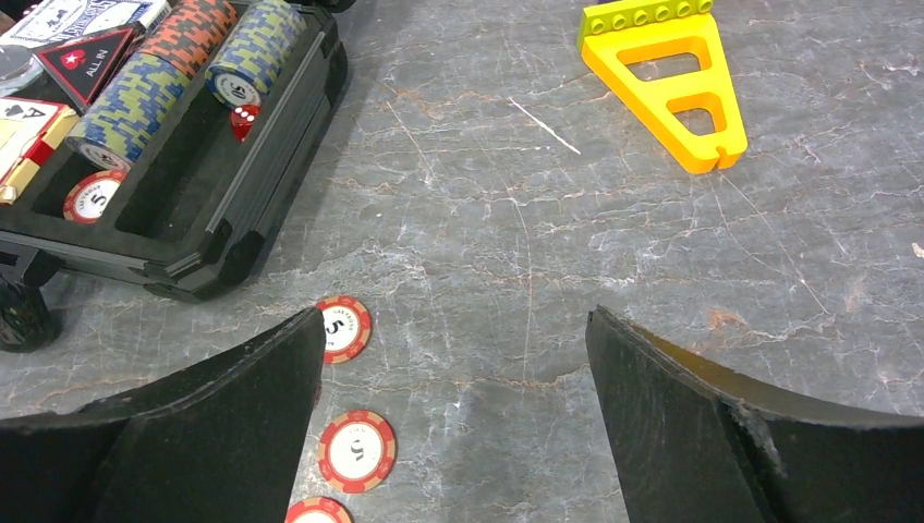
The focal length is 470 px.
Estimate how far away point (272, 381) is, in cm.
10.7
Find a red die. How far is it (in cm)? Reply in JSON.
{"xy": [245, 113], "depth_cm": 28.2}
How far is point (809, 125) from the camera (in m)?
0.31
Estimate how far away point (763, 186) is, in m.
0.29
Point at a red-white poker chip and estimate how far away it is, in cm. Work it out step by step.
Location: (357, 451)
Opposite edges: (357, 410), (357, 493)
Size in pixels = 493 - 410 = 83 px
True size ≈ 3.9 cm
Distance = focal length · true size / size in pixels = 470 · 3.9 / 83 = 22.1 cm
